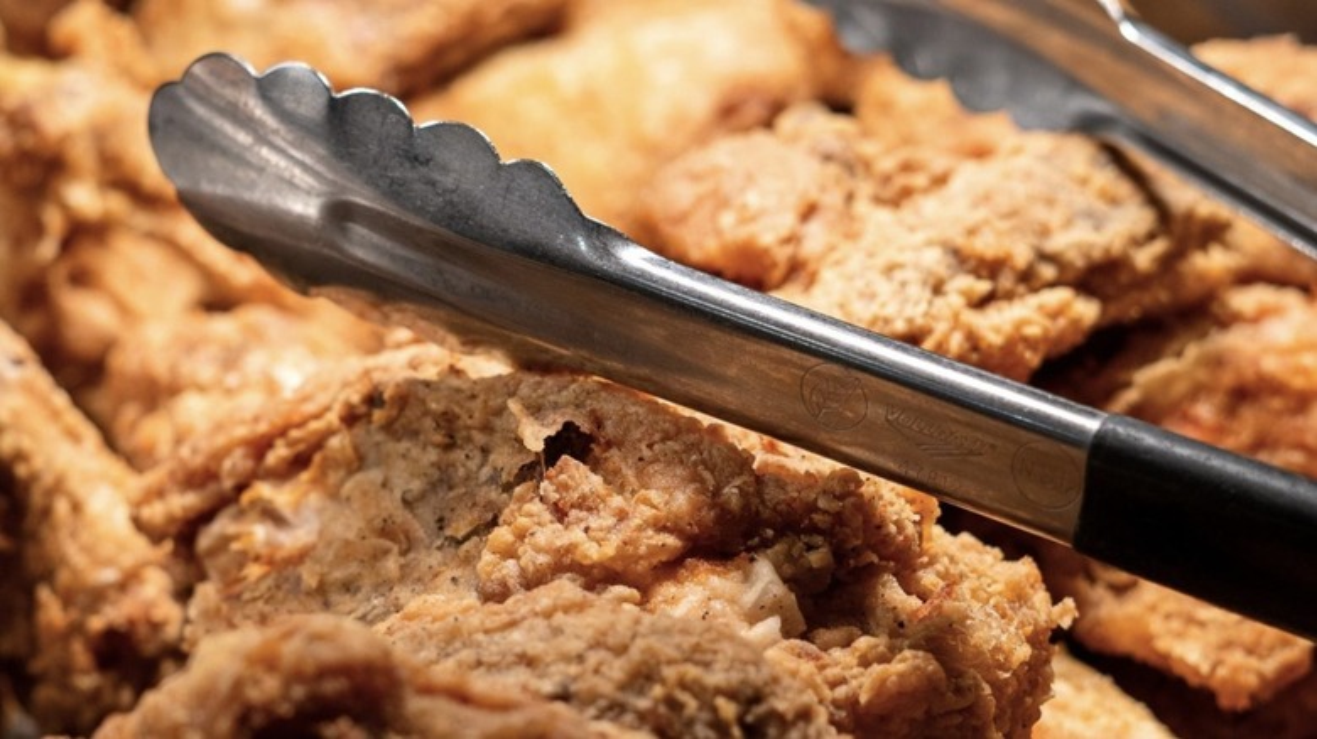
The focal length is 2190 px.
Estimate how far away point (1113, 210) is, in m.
0.364
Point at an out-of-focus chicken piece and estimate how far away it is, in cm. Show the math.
Position in the image: (937, 233)
Endpoints: (649, 203), (1226, 269)
Span in pixels = sqrt((1226 - 649)**2 + (269 - 203)**2) = 581 px
Real span ~ 9.5 cm
Distance = focal length * real span / span in pixels = 2190 * 9.5 / 581 = 35.8 cm
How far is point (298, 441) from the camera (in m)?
0.328
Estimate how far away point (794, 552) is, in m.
0.292
